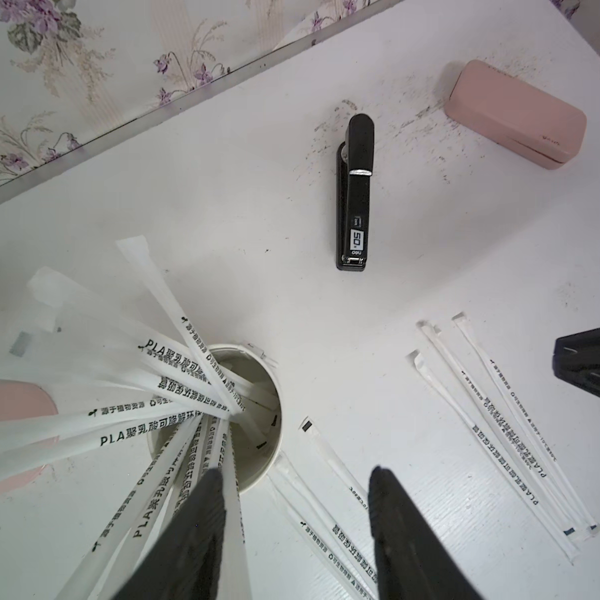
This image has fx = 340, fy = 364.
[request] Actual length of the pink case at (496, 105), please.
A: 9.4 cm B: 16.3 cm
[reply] B
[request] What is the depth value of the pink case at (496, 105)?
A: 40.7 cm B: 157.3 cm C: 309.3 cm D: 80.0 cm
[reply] A
